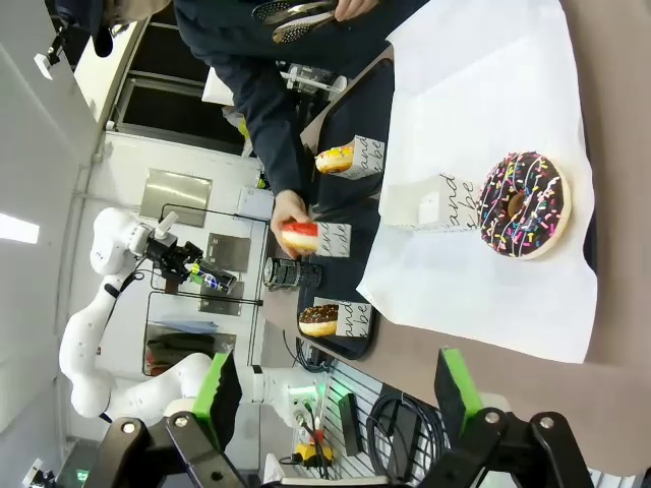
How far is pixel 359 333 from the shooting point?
1.793 feet

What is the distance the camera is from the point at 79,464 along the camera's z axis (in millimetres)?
2652

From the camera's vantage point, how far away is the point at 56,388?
2.632 meters

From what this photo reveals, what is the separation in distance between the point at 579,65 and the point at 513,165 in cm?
12.8

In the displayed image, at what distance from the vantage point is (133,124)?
117.24 inches

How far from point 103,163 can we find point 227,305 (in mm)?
1798

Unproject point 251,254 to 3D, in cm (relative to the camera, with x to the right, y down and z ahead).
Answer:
(-65.5, -0.8, 352.1)

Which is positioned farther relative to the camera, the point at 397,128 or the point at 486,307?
the point at 397,128

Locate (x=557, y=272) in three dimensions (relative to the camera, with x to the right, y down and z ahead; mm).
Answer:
(196, 14, 262)

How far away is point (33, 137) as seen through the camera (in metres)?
1.771

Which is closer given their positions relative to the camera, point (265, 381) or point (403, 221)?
point (403, 221)

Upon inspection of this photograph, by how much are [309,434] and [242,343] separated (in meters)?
2.691

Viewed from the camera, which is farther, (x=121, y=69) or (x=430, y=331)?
(x=121, y=69)

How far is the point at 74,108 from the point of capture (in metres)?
2.156

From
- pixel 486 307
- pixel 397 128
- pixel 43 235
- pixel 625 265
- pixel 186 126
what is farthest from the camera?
pixel 186 126

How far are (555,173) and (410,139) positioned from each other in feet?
0.734

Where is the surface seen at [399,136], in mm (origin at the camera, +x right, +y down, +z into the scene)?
(105, -158, 469)

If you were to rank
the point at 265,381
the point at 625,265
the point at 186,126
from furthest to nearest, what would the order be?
1. the point at 186,126
2. the point at 265,381
3. the point at 625,265

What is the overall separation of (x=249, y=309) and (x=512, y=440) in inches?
139.59

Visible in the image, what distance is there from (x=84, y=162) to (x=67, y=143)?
1.234 feet

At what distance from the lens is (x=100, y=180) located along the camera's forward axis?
294.4 cm

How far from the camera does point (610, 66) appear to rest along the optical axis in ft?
0.717

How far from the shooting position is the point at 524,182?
0.276m
